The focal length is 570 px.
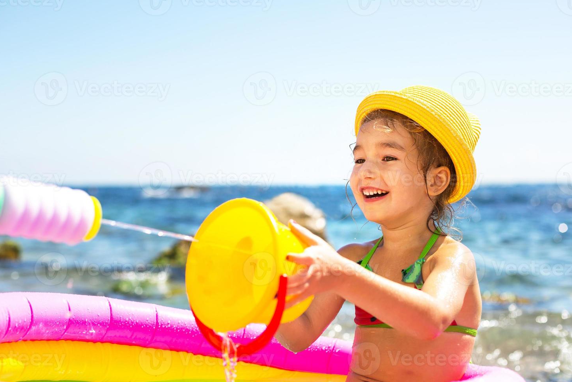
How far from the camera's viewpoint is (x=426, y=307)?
1.69 m

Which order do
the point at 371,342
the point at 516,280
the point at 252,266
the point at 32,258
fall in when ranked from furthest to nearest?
the point at 32,258
the point at 516,280
the point at 371,342
the point at 252,266

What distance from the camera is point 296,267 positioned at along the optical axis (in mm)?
1595

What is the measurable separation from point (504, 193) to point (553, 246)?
625 inches

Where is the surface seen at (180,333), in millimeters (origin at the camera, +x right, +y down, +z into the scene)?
(-525, 710, 2819)

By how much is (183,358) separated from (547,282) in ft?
19.8

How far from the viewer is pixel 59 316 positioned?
103 inches

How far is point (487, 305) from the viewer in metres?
6.44

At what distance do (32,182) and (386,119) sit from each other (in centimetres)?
143

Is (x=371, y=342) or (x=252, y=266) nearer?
(x=252, y=266)

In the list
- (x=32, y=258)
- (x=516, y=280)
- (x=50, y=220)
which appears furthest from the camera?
(x=32, y=258)

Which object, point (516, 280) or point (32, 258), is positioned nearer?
point (516, 280)

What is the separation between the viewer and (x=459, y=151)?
227 centimetres

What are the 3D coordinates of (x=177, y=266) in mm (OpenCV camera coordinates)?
(-1748, 1218, 9150)

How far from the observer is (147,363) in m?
2.80

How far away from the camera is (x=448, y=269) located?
6.50ft

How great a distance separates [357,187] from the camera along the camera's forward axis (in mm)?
2267

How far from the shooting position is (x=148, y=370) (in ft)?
9.15

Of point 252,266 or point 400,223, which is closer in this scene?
point 252,266

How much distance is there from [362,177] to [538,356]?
11.1ft

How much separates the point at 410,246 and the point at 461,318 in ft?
1.18

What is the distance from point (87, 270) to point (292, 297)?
27.3 feet

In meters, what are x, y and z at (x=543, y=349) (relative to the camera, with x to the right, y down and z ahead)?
(2.20, 1.35, 4.84)
